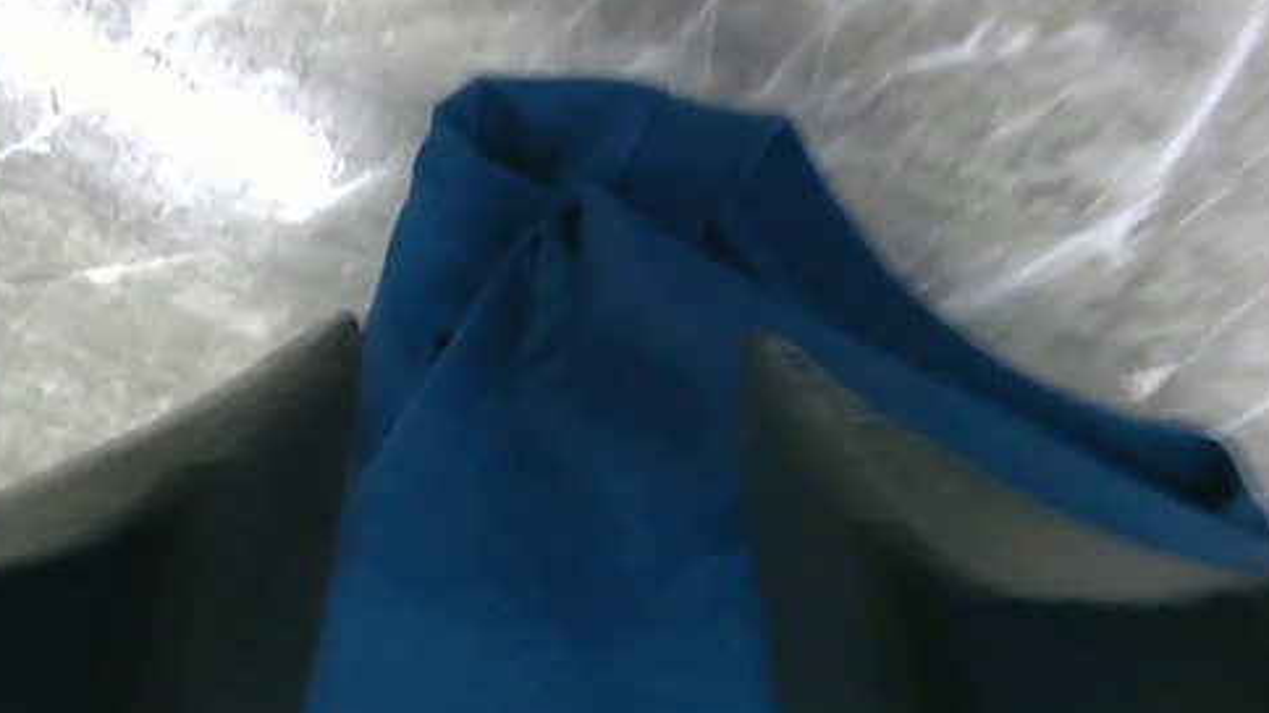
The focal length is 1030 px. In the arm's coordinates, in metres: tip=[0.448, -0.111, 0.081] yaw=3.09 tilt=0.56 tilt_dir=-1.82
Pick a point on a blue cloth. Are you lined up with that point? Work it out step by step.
Blue cloth: at (544, 677)
Spot straight below the gripper: (527, 229)
Gap right in the picture ~ 0.003 m
Gap up in the picture ~ -0.111 m
Picture right, in the arm's axes = (cos(yaw), sin(yaw)) = (cos(3.09), sin(3.09)) = (-0.999, 0.052)
Picture up, in the arm's axes = (-sin(yaw), cos(yaw)) = (-0.052, -0.999)
Move = gap right * picture right + gap up * picture up = 0.003 * (-0.999, 0.052) + (-0.111) * (-0.052, -0.999) = (0.003, 0.111) m
Goal = tip + move = (0.448, -0.111) + (0.003, 0.111) = (0.451, 0.000) m
Length of the move = sqrt(0.003**2 + 0.111**2) = 0.111 m
Lined up (within 0.02 m)? 0.111 >= 0.02, so no
